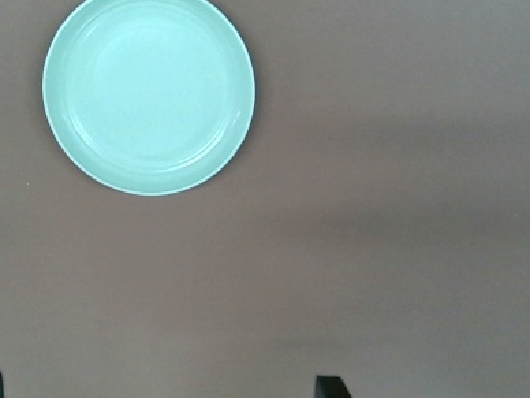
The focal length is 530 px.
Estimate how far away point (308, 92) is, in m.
0.521
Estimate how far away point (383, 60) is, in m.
0.512
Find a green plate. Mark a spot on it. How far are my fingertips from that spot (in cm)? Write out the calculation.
Where the fingertips would meet: at (163, 387), depth ~ 16.4 cm
Green plate: at (150, 86), depth ~ 51.3 cm
Forward = object depth - fingertip depth = 51.3 - 16.4 = 34.9 cm
Right of the fingertips ~ -3.6 cm
Down from the fingertips ~ -16.5 cm
Total distance = sqrt(forward**2 + right**2 + down**2) = sqrt(34.9**2 + (-3.6)**2 + (-16.5)**2) = 38.8 cm
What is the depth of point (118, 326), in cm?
61.0
